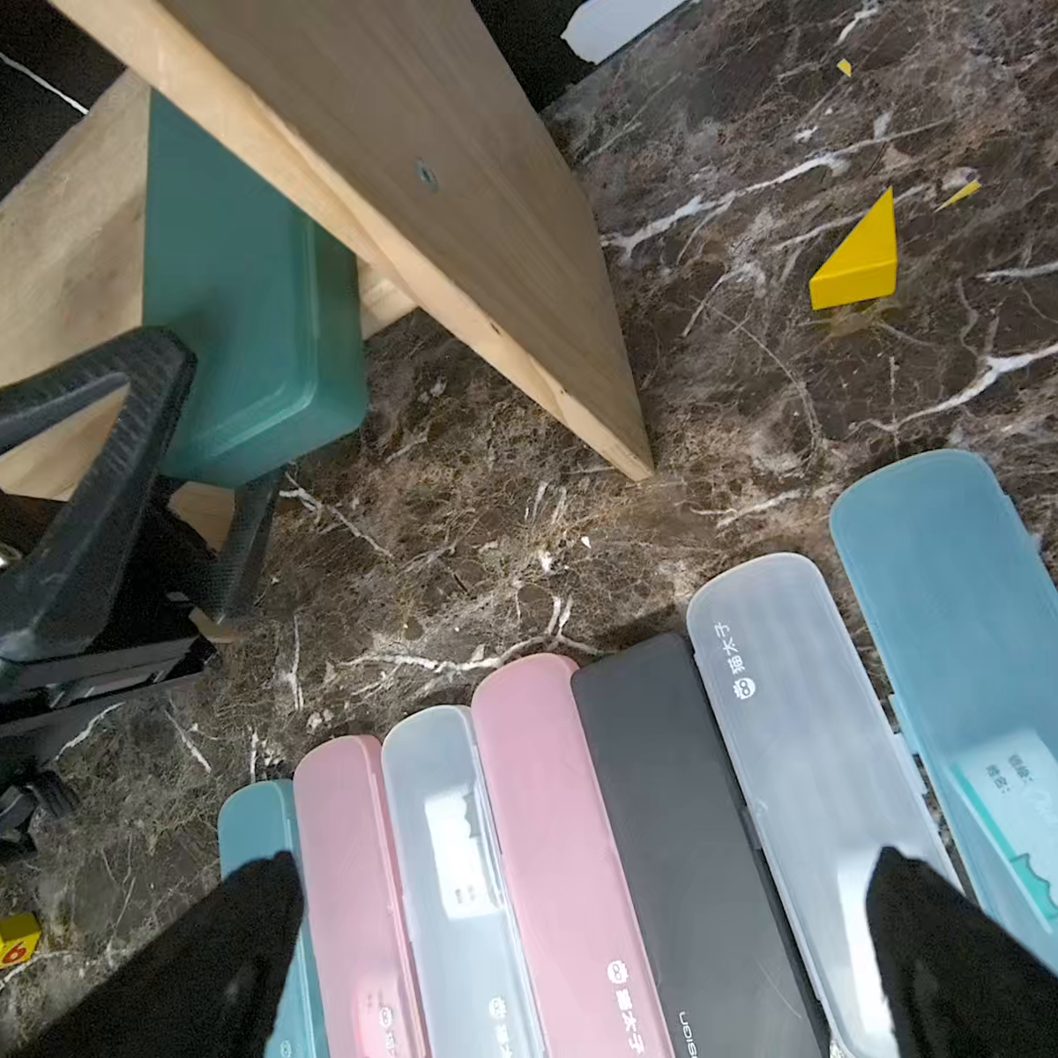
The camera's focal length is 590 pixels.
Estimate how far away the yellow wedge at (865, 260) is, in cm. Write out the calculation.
Physical size ≈ 3.6 cm
Edge pixels: (843, 241), (895, 285)
Size in pixels = √((895 - 843)² + (285 - 241)²) = 68 px
Distance from the camera = focal length × physical size / size in pixels = 590 × 3.6 / 68 = 31.2 cm
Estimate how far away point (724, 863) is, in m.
0.294
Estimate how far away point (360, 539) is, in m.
0.469
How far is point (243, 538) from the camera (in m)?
0.197
